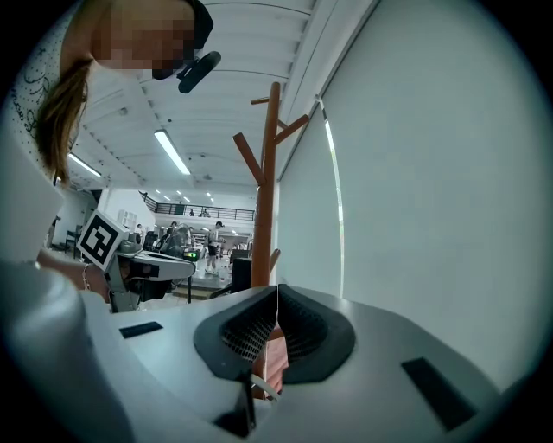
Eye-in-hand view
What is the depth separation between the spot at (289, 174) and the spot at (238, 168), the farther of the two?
by 2.7 feet
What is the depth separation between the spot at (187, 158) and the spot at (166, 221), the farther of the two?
by 4.2 feet
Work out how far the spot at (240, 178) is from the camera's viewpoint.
Roughly 10.6 feet from the viewpoint.
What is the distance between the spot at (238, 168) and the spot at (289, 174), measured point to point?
It comes to 4.7 feet.
